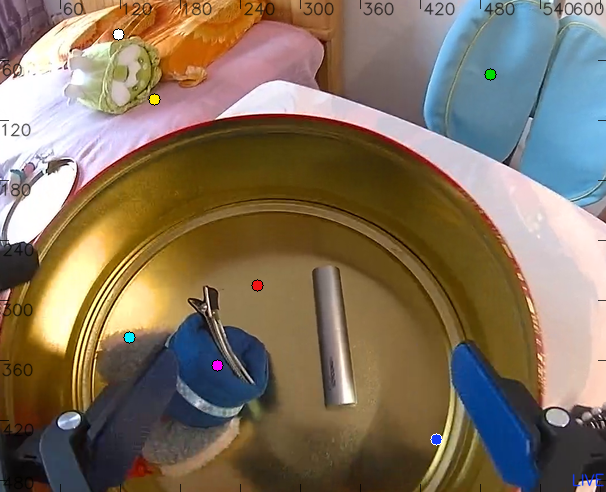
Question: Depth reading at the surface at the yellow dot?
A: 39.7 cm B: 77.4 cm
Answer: B

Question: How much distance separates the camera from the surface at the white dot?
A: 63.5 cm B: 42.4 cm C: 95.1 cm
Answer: C

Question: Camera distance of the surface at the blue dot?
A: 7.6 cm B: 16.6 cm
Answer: B

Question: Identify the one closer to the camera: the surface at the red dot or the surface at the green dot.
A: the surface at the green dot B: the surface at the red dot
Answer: B

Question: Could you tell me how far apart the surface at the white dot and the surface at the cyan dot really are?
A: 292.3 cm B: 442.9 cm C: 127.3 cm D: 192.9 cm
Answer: C

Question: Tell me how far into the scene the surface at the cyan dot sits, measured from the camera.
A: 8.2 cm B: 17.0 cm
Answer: B

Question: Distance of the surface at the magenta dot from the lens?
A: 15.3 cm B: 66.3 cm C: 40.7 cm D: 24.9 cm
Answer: A

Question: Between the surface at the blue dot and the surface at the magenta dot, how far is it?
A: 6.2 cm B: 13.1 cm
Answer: B

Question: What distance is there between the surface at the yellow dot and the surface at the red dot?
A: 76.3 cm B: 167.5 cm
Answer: A

